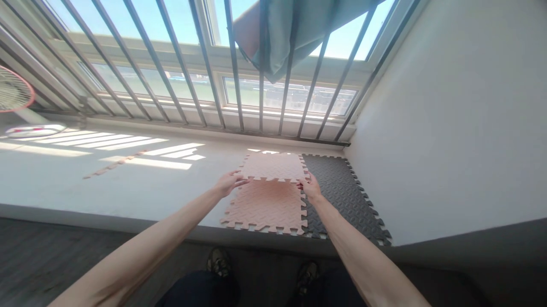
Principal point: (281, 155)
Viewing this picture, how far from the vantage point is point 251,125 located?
2.719 feet

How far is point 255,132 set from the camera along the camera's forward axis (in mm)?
870

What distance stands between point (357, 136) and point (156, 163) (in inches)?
44.55

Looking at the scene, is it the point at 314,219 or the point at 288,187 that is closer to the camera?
the point at 314,219

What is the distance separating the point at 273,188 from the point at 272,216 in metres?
0.16

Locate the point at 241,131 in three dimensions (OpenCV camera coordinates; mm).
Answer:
(-268, -211, 883)

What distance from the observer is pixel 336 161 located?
836mm

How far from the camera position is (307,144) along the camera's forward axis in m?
0.99

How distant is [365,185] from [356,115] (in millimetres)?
557

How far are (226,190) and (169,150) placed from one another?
0.69m

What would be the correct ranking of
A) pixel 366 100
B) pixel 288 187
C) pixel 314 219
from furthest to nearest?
pixel 366 100 > pixel 288 187 > pixel 314 219

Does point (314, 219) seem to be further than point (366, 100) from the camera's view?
No

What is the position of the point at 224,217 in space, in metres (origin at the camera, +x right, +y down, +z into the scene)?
(-0.206, 0.289, 0.471)

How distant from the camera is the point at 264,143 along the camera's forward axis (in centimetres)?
96.0

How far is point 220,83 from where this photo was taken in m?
0.78

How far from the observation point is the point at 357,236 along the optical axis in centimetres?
28.1

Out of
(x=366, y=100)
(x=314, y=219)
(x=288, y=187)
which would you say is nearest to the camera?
(x=314, y=219)

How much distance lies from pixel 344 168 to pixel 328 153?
0.18 m

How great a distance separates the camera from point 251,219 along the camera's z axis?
0.47 m

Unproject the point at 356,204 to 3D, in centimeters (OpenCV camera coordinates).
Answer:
(32.0, 27.5, 56.8)

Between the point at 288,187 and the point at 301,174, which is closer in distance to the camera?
the point at 301,174

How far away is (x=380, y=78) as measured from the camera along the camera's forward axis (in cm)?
65.6

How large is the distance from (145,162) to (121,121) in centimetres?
54.0
